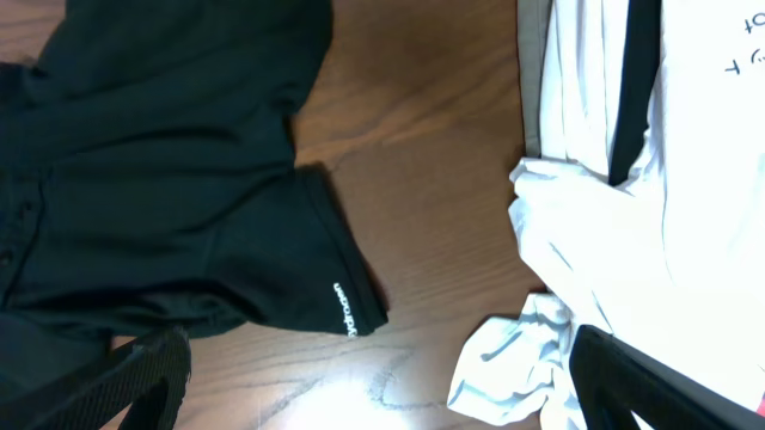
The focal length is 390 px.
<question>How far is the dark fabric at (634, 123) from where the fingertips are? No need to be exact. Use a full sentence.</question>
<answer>Right now, the dark fabric at (634, 123) is 316 millimetres from the gripper tips.</answer>
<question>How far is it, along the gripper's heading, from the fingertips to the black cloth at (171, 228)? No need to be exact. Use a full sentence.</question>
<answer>Looking down the gripper's axis, the fingertips are behind the black cloth at (171, 228) by 238 millimetres.</answer>
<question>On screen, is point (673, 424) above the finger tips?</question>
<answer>No.</answer>
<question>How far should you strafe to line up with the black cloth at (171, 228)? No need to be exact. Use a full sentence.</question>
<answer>The left-right offset of the black cloth at (171, 228) with respect to the end effector is 189 millimetres to the left.</answer>
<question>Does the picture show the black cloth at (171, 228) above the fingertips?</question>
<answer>Yes.</answer>
